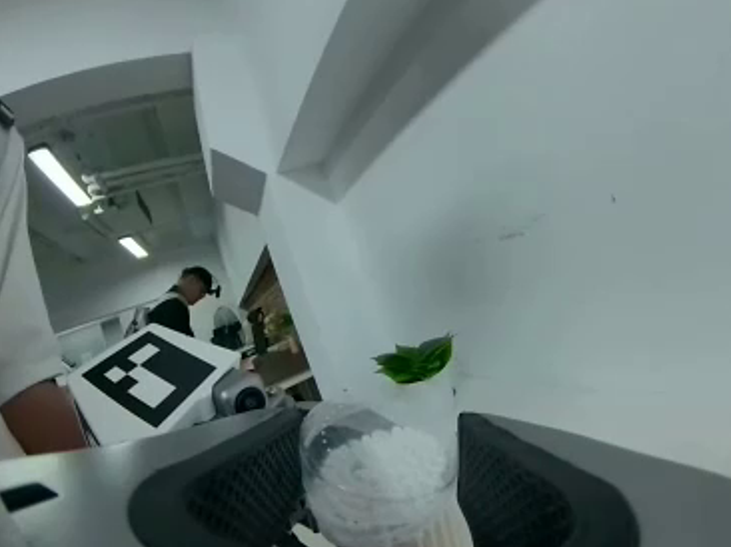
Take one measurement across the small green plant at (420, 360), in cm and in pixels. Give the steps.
Real size ≈ 14.0 cm
Endpoints: (381, 370), (451, 354)
Apparent size = sqrt((451 - 381)^2 + (370 - 354)^2) = 72 px
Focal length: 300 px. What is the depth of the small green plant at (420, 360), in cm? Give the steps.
Depth = focal length * real size / apparent size = 300 * 14.0 / 72 = 58.3 cm
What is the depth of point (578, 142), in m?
0.35
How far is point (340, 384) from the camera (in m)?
0.94
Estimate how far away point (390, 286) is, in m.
0.87
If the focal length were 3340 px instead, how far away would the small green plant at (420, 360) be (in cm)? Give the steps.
Depth = focal length * real size / apparent size = 3340 * 14.0 / 72 = 649.4 cm
